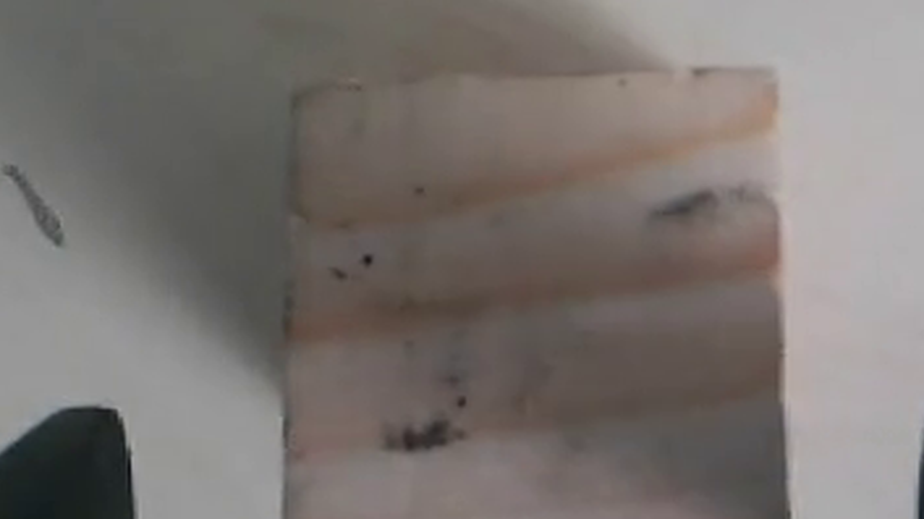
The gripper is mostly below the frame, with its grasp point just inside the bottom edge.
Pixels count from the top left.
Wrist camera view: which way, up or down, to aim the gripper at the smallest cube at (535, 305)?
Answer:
up
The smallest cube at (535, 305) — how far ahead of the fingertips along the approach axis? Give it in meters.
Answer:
0.014
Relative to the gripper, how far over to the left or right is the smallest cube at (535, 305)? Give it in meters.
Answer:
0.001 right
